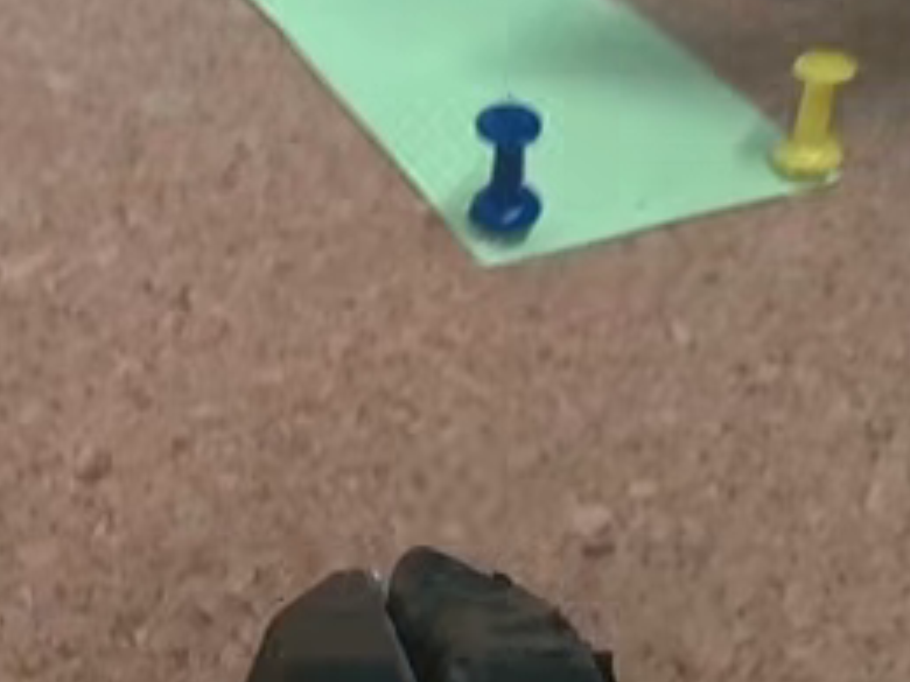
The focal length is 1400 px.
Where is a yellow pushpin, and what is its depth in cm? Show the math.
Pixel: (810, 155)
Endpoints: (804, 178), (825, 50)
Apparent size = √((825 - 804)² + (178 - 50)²) = 130 px
Physical size ≈ 1.5 cm
Depth = focal length · physical size / apparent size = 1400 · 1.5 / 130 = 16.2 cm
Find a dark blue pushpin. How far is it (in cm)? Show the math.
Pixel: (505, 208)
Endpoints: (505, 103), (505, 239)
Apparent size = 239 - 103 = 136 px
Physical size ≈ 1.4 cm
Depth = focal length · physical size / apparent size = 1400 · 1.4 / 136 = 14.4 cm
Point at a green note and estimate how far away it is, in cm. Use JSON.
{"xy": [442, 19], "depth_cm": 18.3}
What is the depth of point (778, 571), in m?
0.120
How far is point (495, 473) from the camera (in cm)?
12.5
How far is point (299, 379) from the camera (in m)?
0.132
